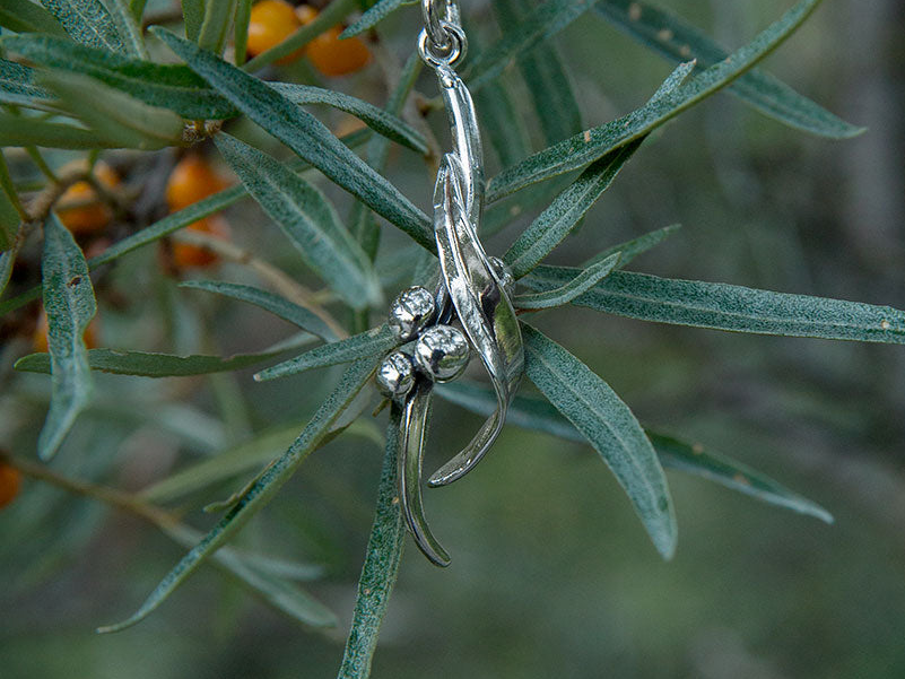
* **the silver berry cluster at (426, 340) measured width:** 0.8 centimeters
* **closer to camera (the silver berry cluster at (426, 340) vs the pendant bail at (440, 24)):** the silver berry cluster
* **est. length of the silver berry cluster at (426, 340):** 1.4 centimeters
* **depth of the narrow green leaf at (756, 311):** 11.2 centimeters
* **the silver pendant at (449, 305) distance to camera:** 11.7 centimeters
